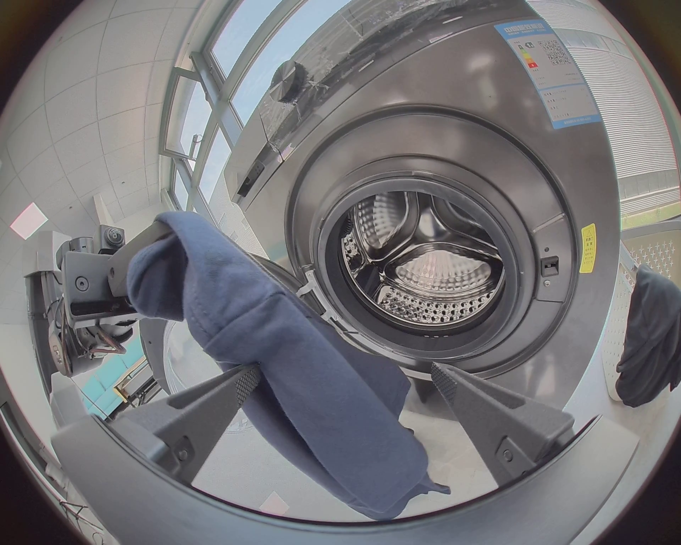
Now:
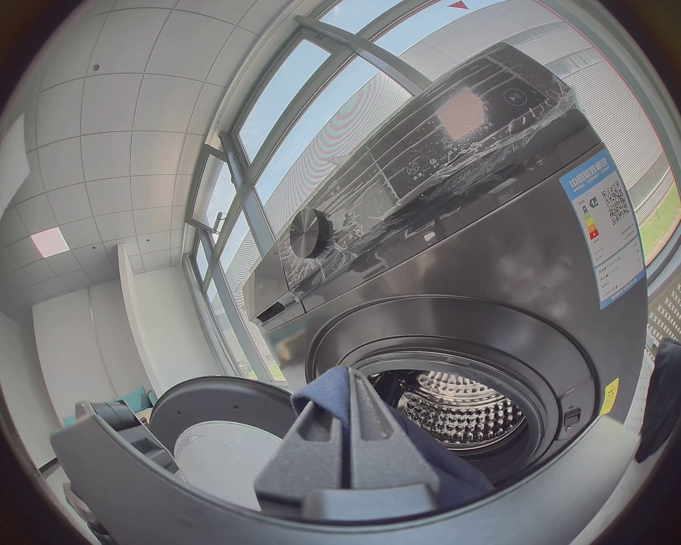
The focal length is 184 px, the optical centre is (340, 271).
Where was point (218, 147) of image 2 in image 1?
[189, 67]
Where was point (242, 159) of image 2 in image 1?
[217, 75]
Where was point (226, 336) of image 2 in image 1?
hidden
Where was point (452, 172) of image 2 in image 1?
[402, 15]
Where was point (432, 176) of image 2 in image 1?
[387, 20]
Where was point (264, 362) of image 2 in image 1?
hidden
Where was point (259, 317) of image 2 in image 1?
[240, 191]
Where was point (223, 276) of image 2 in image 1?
[205, 204]
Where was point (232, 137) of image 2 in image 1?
[205, 55]
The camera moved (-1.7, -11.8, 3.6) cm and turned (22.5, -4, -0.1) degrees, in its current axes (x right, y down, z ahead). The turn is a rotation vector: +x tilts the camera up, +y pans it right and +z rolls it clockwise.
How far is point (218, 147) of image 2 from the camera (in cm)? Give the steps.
Same point in image 1: (189, 67)
Lens distortion: too large to triangulate
Depth by eye: about 173.5 cm
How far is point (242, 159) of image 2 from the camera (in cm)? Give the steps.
Same point in image 1: (217, 75)
Lens distortion: too large to triangulate
Depth by eye: about 158.1 cm
